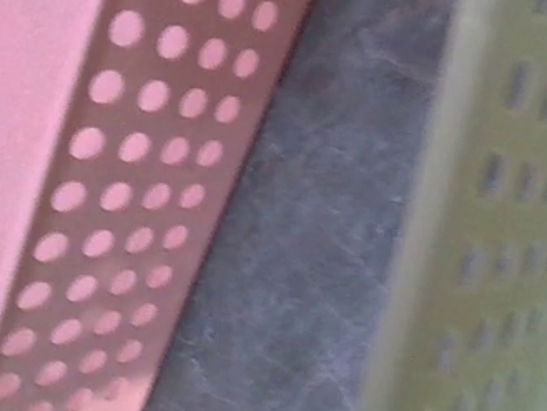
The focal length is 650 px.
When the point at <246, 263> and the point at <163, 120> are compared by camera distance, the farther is the point at <246, 263>.
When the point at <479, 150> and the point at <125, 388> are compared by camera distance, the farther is the point at <125, 388>.
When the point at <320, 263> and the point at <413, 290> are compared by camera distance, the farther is the point at <320, 263>.
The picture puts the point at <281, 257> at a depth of 0.21 m.
